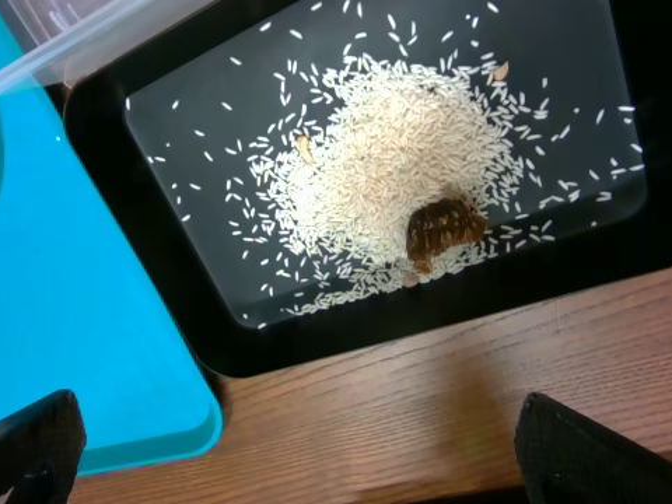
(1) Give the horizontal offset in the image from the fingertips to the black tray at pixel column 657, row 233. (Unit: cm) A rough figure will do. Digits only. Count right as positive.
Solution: 17
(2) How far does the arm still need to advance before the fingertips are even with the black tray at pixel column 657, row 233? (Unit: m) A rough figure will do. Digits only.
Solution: 0.13
